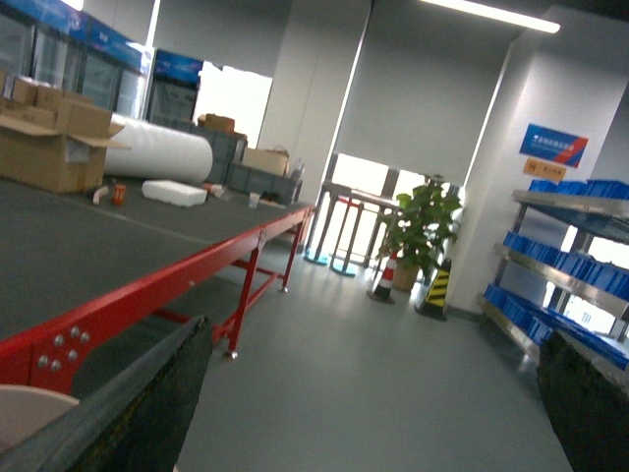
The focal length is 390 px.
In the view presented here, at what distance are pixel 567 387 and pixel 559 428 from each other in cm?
1.6

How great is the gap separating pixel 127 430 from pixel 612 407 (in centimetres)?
8.9

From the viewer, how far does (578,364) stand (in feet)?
0.27

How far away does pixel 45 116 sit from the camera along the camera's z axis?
153.0 cm

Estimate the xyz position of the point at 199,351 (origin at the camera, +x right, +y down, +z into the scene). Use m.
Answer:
(-0.030, 0.026, 0.096)

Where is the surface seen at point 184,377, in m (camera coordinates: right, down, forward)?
(-0.030, 0.029, 0.086)

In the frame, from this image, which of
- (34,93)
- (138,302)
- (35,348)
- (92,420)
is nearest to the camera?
(92,420)

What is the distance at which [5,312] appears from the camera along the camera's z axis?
0.75 m

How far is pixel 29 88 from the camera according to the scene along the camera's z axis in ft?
5.44

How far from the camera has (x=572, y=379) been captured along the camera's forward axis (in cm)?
8.5

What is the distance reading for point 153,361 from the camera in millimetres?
78

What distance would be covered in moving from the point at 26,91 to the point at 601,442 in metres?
2.17

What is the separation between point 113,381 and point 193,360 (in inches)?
0.78

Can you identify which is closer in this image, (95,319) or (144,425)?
(144,425)

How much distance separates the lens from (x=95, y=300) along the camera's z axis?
88.2 cm

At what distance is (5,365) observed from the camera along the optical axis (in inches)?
25.00

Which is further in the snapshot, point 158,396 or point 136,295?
point 136,295
